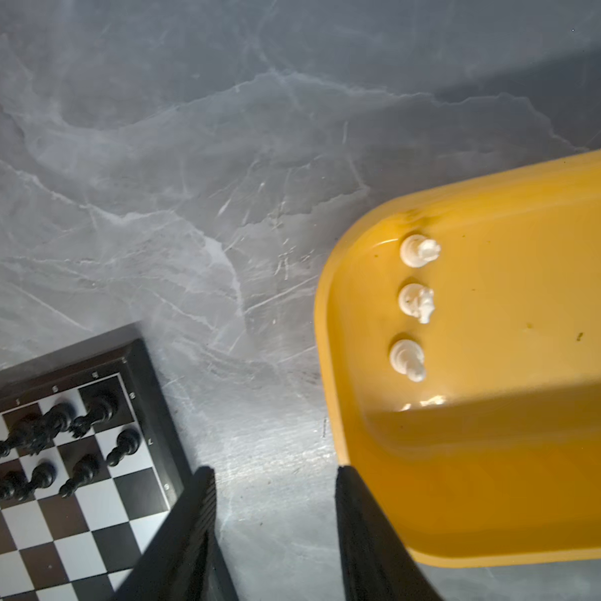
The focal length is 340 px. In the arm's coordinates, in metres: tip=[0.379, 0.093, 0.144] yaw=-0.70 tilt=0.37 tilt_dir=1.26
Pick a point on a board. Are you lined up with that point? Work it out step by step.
Board: at (50, 547)
Where the gripper would land: (300, 346)
Gap right in the image ≈ -0.181 m
Gap up in the image ≈ -0.143 m
Image right, in the arm's axes = (cos(yaw), sin(yaw)) = (cos(-0.70), sin(-0.70)) = (0.765, -0.644)
Image up, in the arm's axes = (-sin(yaw), cos(yaw)) = (0.644, 0.765)
Move = gap right * image right + gap up * image up = -0.181 * (0.765, -0.644) + (-0.143) * (0.644, 0.765) = (-0.231, 0.007) m
Target = tip + move = (0.379, 0.093) + (-0.231, 0.007) = (0.148, 0.100) m
Length of the move = sqrt((-0.231)^2 + 0.007^2) = 0.231 m
Lined up (within 0.02 m)? 0.231 >= 0.02, so no
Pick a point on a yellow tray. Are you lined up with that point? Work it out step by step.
Yellow tray: at (574, 439)
Where the gripper would land: (300, 346)
Gap right in the image ≈ 0.167 m
Gap up in the image ≈ -0.049 m
Image right, in the arm's axes = (cos(yaw), sin(yaw)) = (cos(-0.70), sin(-0.70)) = (0.765, -0.644)
Image up, in the arm's axes = (-sin(yaw), cos(yaw)) = (0.644, 0.765)
Move = gap right * image right + gap up * image up = 0.167 * (0.765, -0.644) + (-0.049) * (0.644, 0.765) = (0.096, -0.145) m
Target = tip + move = (0.379, 0.093) + (0.096, -0.145) = (0.475, -0.052) m
Length of the move = sqrt(0.096^2 + (-0.145)^2) = 0.174 m
Lined up (within 0.02 m)? 0.174 >= 0.02, so no
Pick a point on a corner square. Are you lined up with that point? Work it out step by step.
Corner square: at (117, 545)
Where the gripper would land: (300, 346)
Gap right in the image ≈ -0.129 m
Gap up in the image ≈ -0.136 m
Image right, in the arm's axes = (cos(yaw), sin(yaw)) = (cos(-0.70), sin(-0.70)) = (0.765, -0.644)
Image up, in the arm's axes = (-sin(yaw), cos(yaw)) = (0.644, 0.765)
Move = gap right * image right + gap up * image up = -0.129 * (0.765, -0.644) + (-0.136) * (0.644, 0.765) = (-0.186, -0.021) m
Target = tip + move = (0.379, 0.093) + (-0.186, -0.021) = (0.193, 0.072) m
Length of the move = sqrt((-0.186)^2 + (-0.021)^2) = 0.187 m
Lined up (within 0.02 m)? 0.187 >= 0.02, so no
